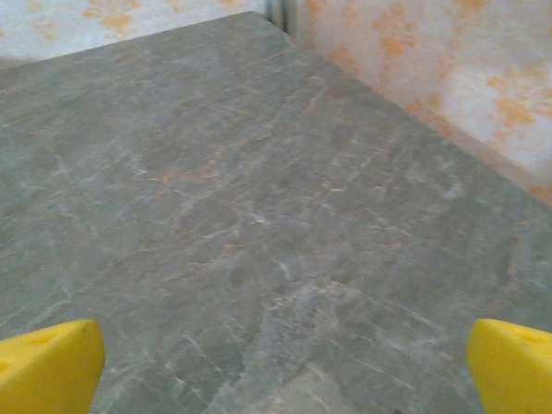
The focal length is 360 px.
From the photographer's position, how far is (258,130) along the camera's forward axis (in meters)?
0.300

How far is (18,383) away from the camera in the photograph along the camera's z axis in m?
0.069

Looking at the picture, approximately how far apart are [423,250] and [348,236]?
0.045 meters

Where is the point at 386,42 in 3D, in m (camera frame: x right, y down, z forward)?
(0.113, -0.168, 0.361)

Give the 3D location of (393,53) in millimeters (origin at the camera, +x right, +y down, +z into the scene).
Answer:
(120, -156, 359)

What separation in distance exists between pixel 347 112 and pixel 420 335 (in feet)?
0.652

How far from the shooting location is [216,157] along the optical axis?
0.911 ft

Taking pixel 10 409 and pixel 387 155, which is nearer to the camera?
pixel 10 409

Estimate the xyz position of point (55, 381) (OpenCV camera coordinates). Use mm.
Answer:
(-48, 38, 80)

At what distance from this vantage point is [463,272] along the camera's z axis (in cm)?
20.1

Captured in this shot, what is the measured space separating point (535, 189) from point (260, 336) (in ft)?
0.817

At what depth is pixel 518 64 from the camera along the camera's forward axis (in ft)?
0.837

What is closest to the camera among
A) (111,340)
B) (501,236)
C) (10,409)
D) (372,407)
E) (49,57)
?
(10,409)

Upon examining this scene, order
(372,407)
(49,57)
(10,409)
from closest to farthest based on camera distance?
(10,409) < (372,407) < (49,57)

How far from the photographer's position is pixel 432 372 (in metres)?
0.167

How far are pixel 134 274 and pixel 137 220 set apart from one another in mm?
41

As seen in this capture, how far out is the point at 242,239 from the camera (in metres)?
0.224

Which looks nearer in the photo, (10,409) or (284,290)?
(10,409)

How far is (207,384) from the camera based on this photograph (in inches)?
6.60

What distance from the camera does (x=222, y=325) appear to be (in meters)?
0.187

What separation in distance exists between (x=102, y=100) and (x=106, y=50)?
112mm

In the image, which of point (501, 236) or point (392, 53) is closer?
point (501, 236)

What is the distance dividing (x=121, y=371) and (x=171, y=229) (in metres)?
0.087
